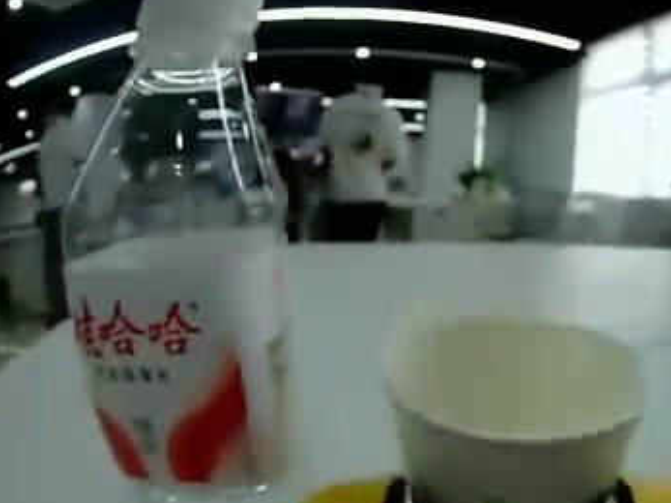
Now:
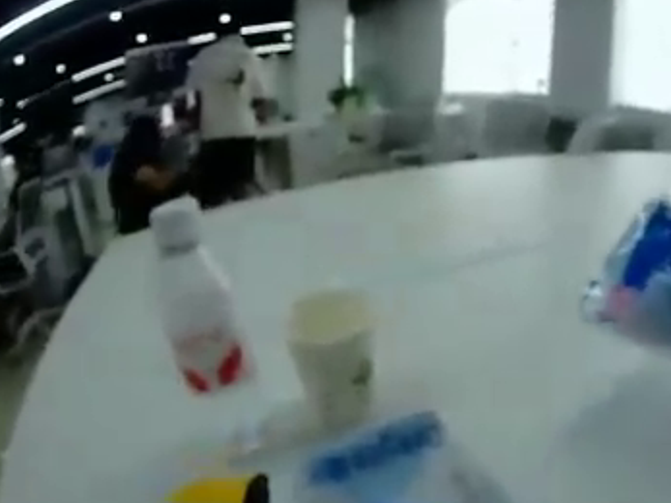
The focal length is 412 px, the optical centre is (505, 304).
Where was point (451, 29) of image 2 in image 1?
[583, 126]
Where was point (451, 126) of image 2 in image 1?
[581, 224]
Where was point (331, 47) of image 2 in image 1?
[463, 131]
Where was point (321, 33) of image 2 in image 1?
[454, 116]
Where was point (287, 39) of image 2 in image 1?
[419, 119]
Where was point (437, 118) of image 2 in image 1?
[567, 215]
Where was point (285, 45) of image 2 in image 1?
[416, 125]
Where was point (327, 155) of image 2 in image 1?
[452, 236]
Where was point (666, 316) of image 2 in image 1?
out of view
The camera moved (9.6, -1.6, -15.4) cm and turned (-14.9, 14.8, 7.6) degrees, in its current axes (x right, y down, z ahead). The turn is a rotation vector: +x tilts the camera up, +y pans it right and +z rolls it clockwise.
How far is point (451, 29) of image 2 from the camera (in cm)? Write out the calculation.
Match in image 1: (583, 126)
Lens distortion: too large to triangulate
Depth by eye ≈ 368.4 cm
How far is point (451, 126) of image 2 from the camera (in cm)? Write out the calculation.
Match in image 1: (581, 224)
Lens distortion: too large to triangulate
Depth by eye ≈ 278.5 cm
